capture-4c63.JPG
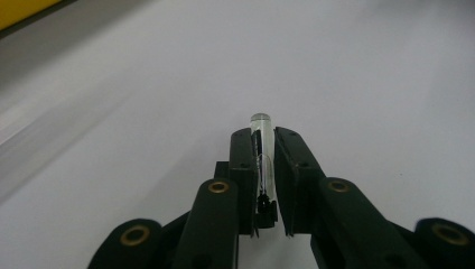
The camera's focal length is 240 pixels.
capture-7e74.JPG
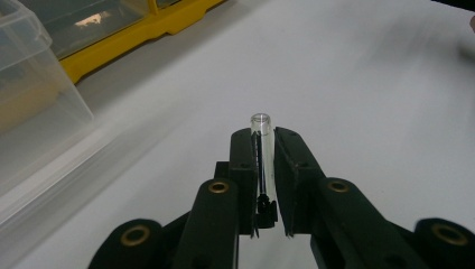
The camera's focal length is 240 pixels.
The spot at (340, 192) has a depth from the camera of 0.068 meters.
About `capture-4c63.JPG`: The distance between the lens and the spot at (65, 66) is 0.161 meters.
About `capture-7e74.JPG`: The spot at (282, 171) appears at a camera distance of 0.085 meters.
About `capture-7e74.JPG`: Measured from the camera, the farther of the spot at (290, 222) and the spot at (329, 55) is the spot at (329, 55).
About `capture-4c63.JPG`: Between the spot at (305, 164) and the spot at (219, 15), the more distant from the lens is the spot at (219, 15).
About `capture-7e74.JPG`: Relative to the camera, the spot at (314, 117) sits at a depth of 0.218 meters.
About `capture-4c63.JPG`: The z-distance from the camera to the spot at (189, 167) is 0.130 meters.
